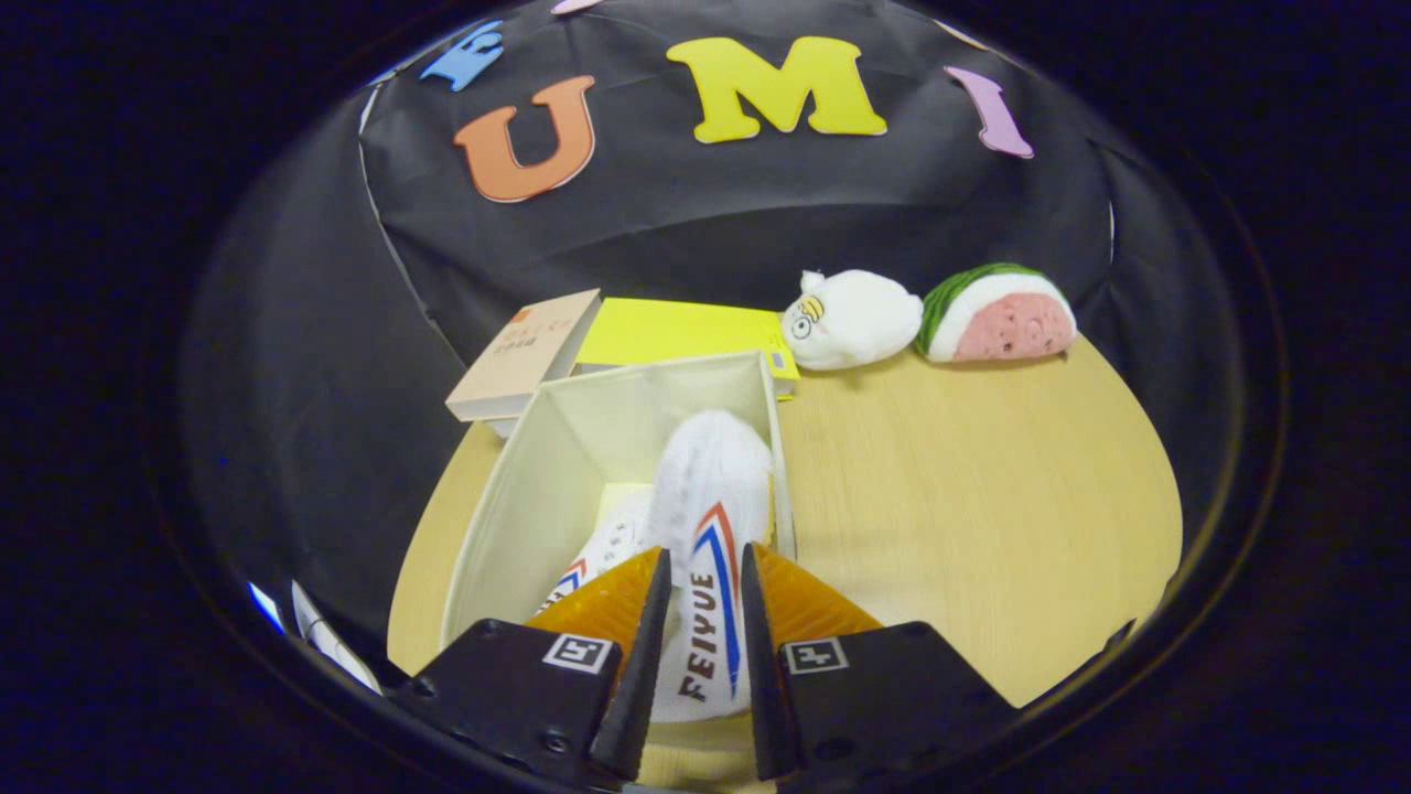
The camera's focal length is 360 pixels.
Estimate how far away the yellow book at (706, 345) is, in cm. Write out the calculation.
Real size ≈ 26.1 cm
Endpoints: (589, 330), (791, 357)
Size in the image = √((791 − 589)² + (357 − 330)²) = 204 px
Depth = focal length × real size / size in the image = 360 × 26.1 / 204 = 46.1 cm
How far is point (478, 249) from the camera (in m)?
0.528
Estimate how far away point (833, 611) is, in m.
0.087
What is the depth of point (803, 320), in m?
0.424
